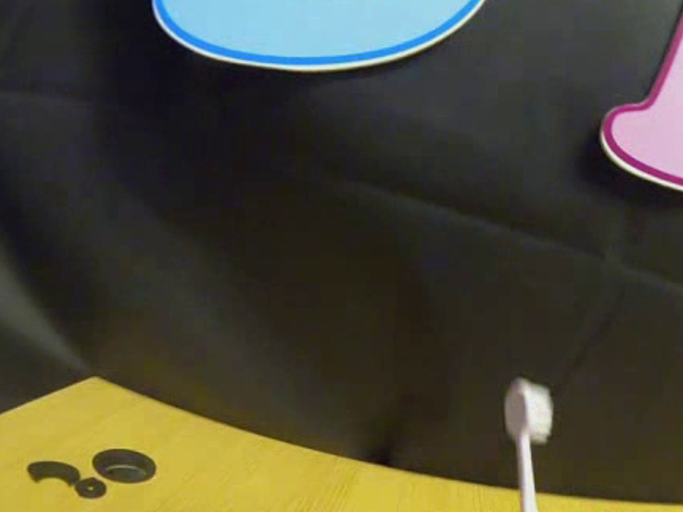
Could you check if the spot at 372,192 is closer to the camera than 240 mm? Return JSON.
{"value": false}
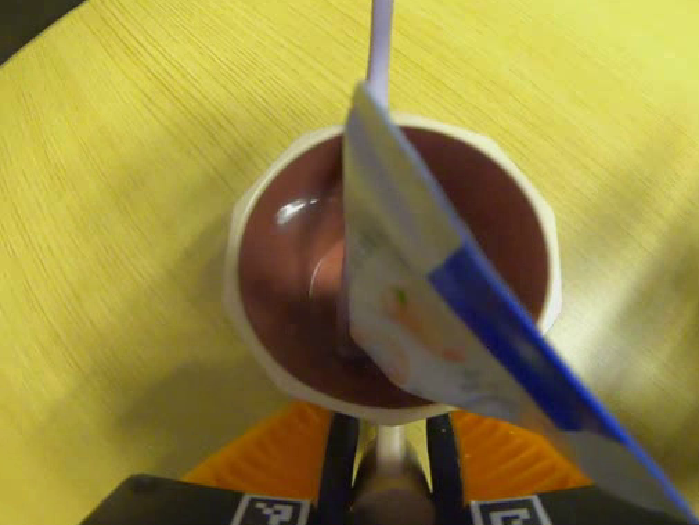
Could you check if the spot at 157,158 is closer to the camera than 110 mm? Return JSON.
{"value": false}
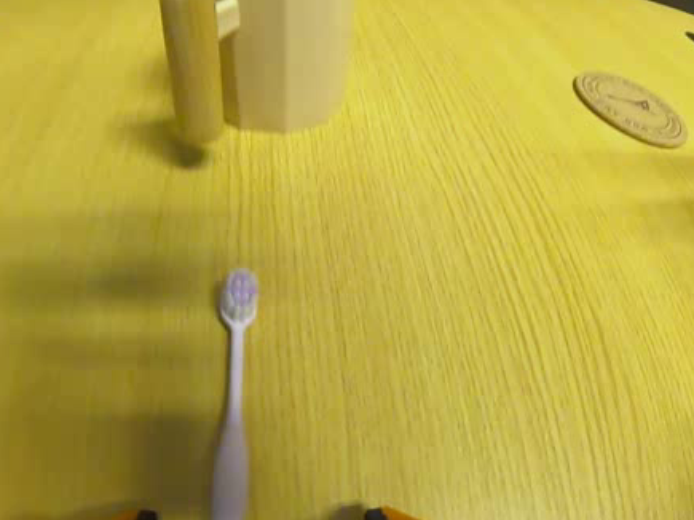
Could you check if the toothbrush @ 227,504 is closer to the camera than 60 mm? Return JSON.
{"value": false}
